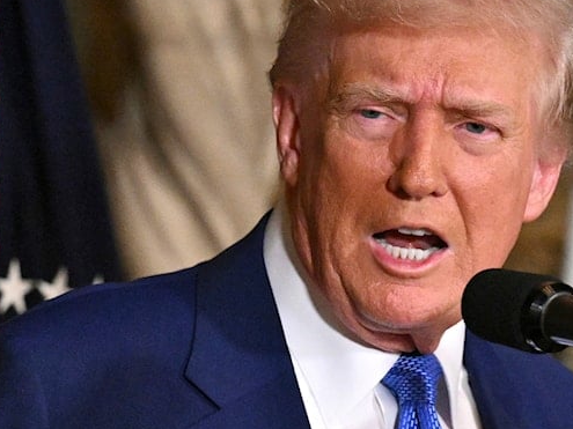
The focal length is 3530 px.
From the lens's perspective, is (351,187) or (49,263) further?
(49,263)

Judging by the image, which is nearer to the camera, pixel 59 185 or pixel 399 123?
pixel 399 123

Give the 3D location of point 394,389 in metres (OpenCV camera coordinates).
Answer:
(0.13, 0.21, 4.22)

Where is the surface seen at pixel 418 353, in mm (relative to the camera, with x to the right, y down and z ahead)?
(158, 167, 4239)

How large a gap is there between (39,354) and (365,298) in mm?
398

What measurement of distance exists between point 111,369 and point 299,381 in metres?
0.29

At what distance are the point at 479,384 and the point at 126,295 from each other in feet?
1.92

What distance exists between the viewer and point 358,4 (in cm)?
407

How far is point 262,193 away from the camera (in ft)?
21.6

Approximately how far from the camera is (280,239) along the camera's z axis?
4.35m

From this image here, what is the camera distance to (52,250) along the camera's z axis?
5692mm

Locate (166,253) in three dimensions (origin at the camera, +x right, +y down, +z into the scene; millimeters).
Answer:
(-222, 73, 6529)

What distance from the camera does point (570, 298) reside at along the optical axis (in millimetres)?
3313

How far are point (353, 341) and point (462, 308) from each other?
714 millimetres

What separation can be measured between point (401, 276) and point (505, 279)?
61 centimetres

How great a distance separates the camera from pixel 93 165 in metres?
5.77

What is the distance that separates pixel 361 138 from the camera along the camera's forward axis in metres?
4.05

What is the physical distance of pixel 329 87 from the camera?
13.6ft

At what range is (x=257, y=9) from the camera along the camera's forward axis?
21.6 feet

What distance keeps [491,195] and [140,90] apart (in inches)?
103

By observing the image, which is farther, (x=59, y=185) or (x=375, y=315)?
(x=59, y=185)
